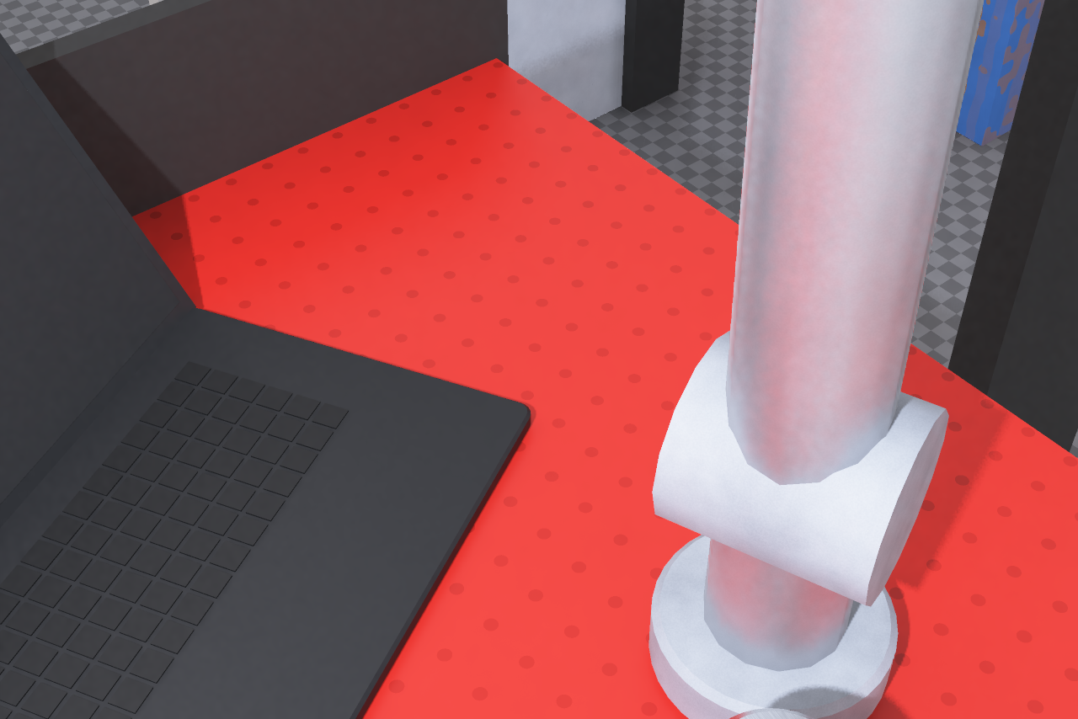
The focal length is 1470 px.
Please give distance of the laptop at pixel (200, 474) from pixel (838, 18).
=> around 51.0 centimetres
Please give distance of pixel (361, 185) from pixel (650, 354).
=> around 26.5 centimetres
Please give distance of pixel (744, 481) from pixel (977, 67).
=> around 215.4 centimetres
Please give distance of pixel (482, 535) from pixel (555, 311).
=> around 19.3 centimetres
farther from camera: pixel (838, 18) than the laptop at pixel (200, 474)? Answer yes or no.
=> no
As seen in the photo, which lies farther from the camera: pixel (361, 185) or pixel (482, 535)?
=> pixel (361, 185)
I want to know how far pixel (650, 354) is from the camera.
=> around 92.7 centimetres
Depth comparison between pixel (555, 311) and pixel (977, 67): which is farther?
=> pixel (977, 67)
